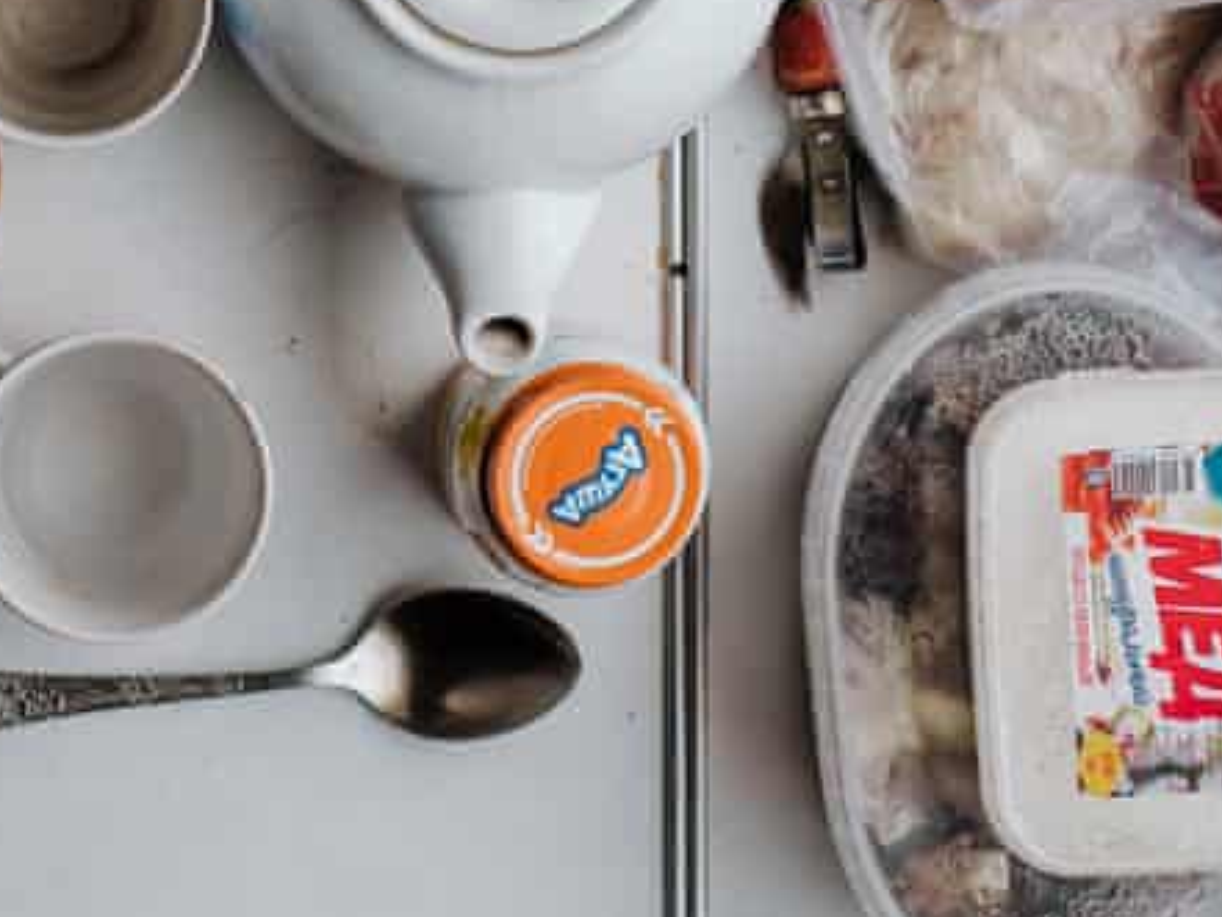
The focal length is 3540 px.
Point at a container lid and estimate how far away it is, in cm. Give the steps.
Position in the image: (1159, 621)
Endpoints: (1148, 372), (1170, 871)
Apparent span = sqrt((1170 - 1148)^2 + (871 - 372)^2) = 499 px
Physical span ≈ 13.9 cm
Distance from the camera = focal length * physical span / apparent span = 3540 * 13.9 / 499 = 98.6 cm
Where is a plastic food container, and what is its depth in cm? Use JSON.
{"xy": [929, 685], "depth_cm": 100.2}
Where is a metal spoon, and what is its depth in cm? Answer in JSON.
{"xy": [375, 666], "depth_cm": 99.5}
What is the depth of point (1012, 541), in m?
0.988
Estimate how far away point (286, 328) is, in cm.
100.4
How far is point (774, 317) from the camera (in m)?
1.011
